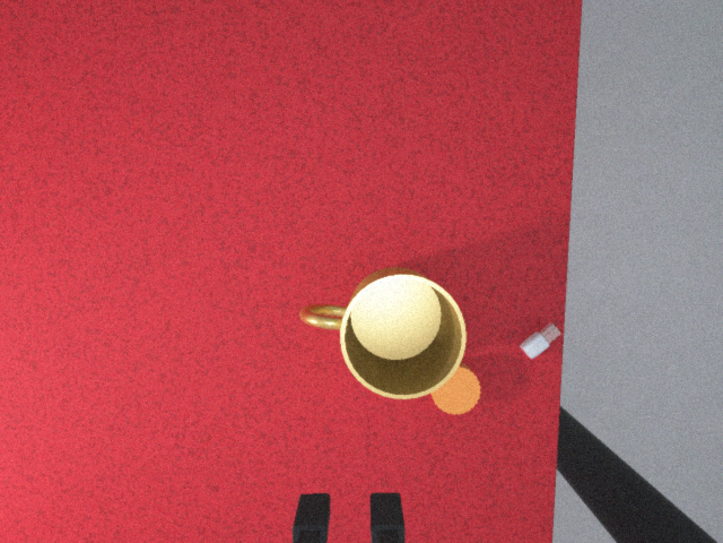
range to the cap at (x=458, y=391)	0.410 m
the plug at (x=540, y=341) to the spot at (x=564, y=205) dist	0.126 m
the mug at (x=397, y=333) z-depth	0.425 m
